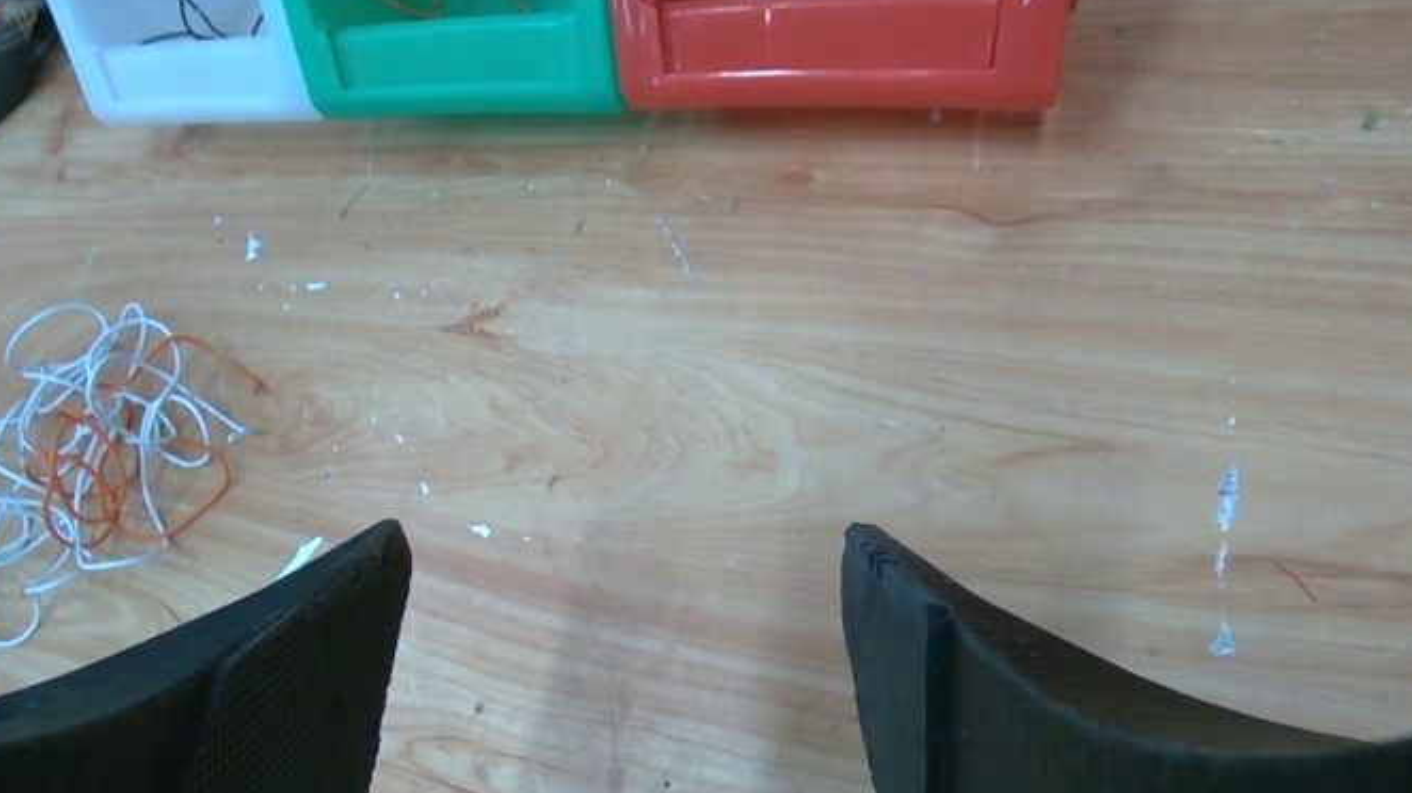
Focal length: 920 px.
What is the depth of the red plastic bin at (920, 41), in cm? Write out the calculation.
True size ≈ 11.8 cm
Edge pixels: (613, 17), (1067, 17)
Apparent size = 1067 − 613 = 454 px
Depth = focal length × true size ÷ apparent size = 920 × 11.8 ÷ 454 = 23.9 cm
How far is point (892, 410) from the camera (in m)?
0.238
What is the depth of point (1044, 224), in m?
0.242
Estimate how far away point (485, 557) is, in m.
0.265
